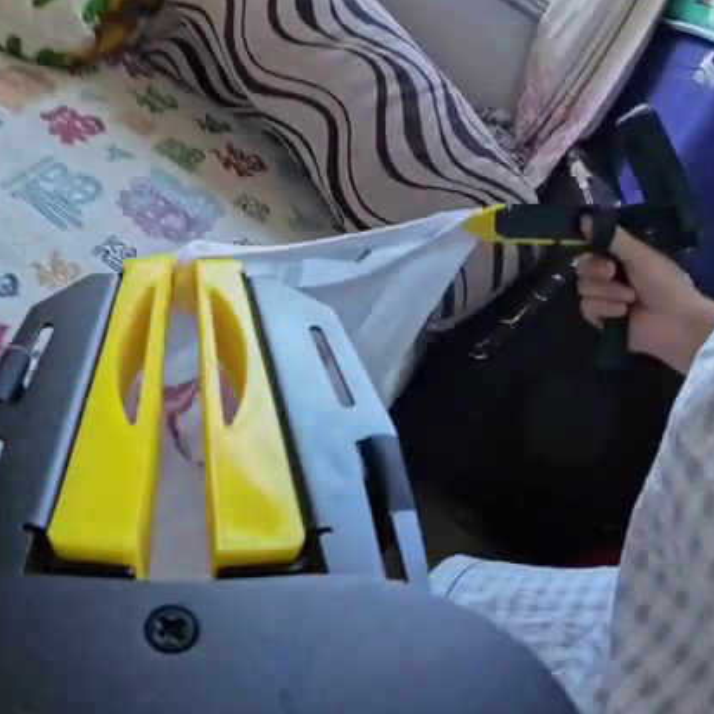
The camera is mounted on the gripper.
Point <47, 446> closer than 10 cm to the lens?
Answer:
Yes
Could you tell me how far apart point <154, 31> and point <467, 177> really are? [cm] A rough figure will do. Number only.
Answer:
84
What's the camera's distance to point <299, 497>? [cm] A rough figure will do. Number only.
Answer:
7
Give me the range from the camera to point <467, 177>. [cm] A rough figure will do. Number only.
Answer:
89
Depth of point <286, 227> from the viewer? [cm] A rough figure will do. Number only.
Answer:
95
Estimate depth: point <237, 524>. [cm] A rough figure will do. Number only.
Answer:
7
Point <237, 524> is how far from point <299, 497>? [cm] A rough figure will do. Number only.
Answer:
1
